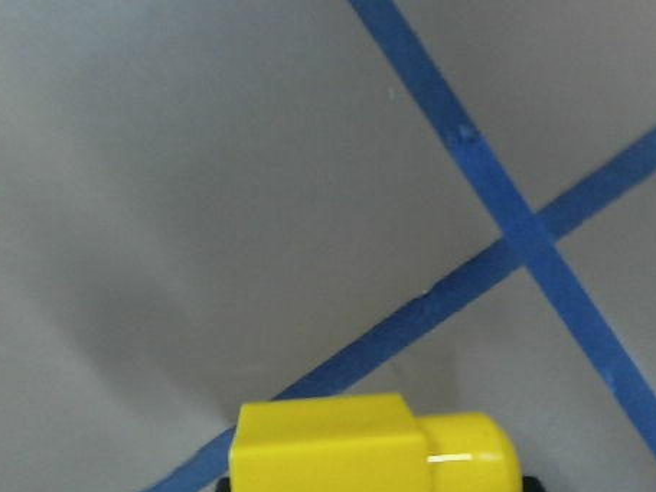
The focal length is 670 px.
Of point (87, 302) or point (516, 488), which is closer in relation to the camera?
point (516, 488)

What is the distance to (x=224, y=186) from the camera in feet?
0.618

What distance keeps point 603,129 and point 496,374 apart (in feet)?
0.246

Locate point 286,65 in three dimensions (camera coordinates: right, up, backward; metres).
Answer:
(-0.011, 0.050, -0.186)

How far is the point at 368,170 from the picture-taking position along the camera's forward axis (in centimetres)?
18.8

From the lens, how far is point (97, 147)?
188 millimetres

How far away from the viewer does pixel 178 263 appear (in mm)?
190

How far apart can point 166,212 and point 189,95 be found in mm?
33

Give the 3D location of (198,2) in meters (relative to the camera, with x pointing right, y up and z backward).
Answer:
(-0.035, 0.066, -0.185)

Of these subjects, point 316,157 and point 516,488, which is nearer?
point 516,488

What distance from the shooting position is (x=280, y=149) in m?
0.188

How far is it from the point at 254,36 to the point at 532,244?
0.317 ft

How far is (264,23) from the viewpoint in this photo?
0.185 m

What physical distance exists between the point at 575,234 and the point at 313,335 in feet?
0.261

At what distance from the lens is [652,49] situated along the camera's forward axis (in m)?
0.185

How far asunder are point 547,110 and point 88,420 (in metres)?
0.157

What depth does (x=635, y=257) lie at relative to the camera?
0.189m

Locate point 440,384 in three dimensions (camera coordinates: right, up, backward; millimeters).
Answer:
(32, -40, -191)

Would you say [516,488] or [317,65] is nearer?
[516,488]

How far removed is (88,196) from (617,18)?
0.154 metres

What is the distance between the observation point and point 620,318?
19.0 cm
